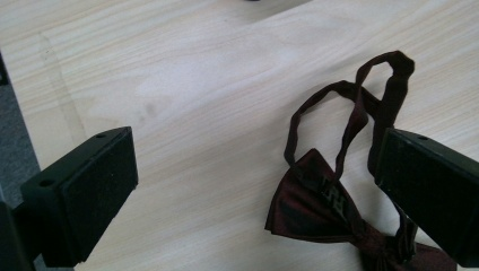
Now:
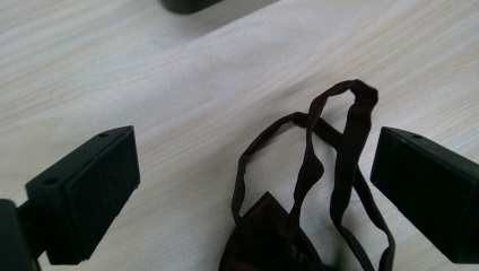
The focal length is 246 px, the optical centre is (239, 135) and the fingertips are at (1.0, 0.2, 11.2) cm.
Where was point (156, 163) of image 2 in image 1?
[219, 118]
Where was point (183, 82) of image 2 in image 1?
[247, 54]
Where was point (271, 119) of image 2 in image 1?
[320, 87]
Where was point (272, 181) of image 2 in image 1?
[318, 139]
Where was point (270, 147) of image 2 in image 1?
[317, 112]
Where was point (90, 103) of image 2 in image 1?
[170, 66]
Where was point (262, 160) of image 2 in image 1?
[310, 122]
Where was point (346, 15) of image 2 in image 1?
[385, 8]
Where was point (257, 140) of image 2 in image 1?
[306, 104]
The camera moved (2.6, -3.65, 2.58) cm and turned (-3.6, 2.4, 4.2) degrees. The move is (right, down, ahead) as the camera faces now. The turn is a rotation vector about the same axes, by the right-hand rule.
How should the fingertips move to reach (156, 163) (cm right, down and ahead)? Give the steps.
Match in image 1: (219, 118)
Lens distortion: small
With the camera's turn undone = (219, 118) rotated by (3.6, -2.4, -4.2) degrees = (207, 104)
Shift in y = 104 - 163 = -59 px
Pixels from centre = 104 - 135 = -31 px
Depth = (focal length * move down - pixels from centre * move ahead) / shift = (246 * (-3.65) - (-31) * 2.58) / (-59) = (-897.9 - (-79.98)) / (-59) = -817.92 / (-59) = 13.9 cm
Right of the camera = (x - centre x) * depth / focal length = (156 - 239) * 13.9 / 246 = -4.7 cm
Down from the camera = (y - centre y) * depth / focal length = (163 - 135) * 13.9 / 246 = 1.6 cm
From the fingertips = (right, down, depth) - fingertips = (-4.7, 1.6, 13.9) - (1.0, 0.2, 11.2) = (-5.7, 1.4, 2.7) cm
Would closing now pinch that exact spot? no
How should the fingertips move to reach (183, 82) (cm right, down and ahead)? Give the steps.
Match in image 1: (247, 54)
Lens distortion: small
With the camera's turn undone = (247, 54) rotated by (3.6, -2.4, -4.2) degrees = (230, 36)
Shift in x = 230 - 183 = 47 px
Pixels from centre = 230 - 239 = -9 px
Depth = (focal length * move right - pixels from centre * move ahead) / shift = (246 * 2.6 - (-9) * 2.58) / 47 = (639.6 - (-23.22)) / 47 = 662.82 / 47 = 14.1 cm
Right of the camera = (x - centre x) * depth / focal length = (183 - 239) * 14.1 / 246 = -3.2 cm
Down from the camera = (y - centre y) * depth / focal length = (82 - 135) * 14.1 / 246 = -3.0 cm
From the fingertips = (right, down, depth) - fingertips = (-3.2, -3.0, 14.1) - (1.0, 0.2, 11.2) = (-4.2, -3.2, 2.9) cm
Would closing now pinch that exact spot? no
